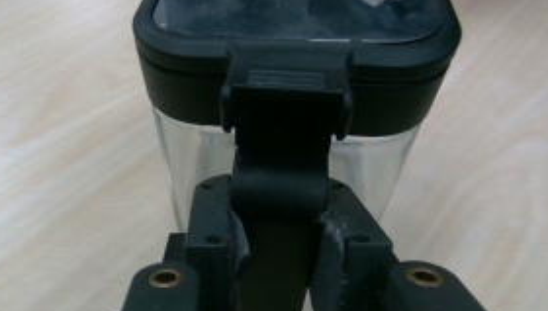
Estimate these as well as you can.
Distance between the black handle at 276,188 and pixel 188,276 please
2.3 centimeters
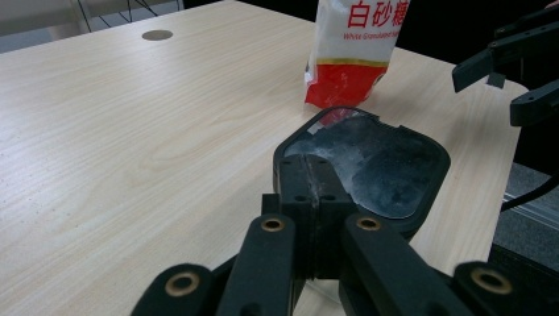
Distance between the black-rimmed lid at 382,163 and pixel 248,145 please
16.3 centimeters
